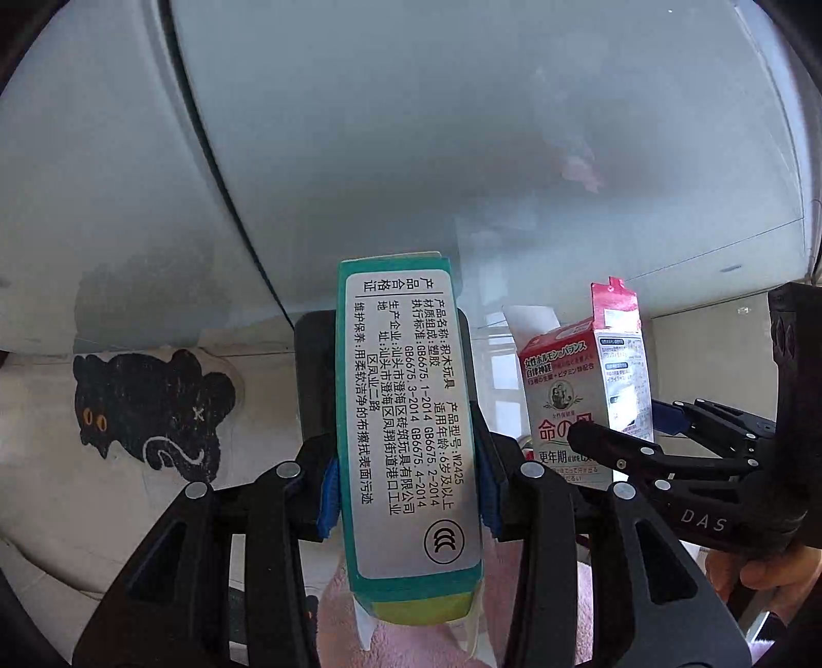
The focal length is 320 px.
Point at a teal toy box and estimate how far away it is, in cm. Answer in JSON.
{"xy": [405, 422], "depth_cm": 8.6}
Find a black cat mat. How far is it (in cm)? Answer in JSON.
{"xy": [149, 406], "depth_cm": 53.1}
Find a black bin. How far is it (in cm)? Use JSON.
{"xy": [313, 370], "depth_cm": 31.2}
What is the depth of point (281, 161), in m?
0.097
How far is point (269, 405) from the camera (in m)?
0.621
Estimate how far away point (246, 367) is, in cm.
61.9
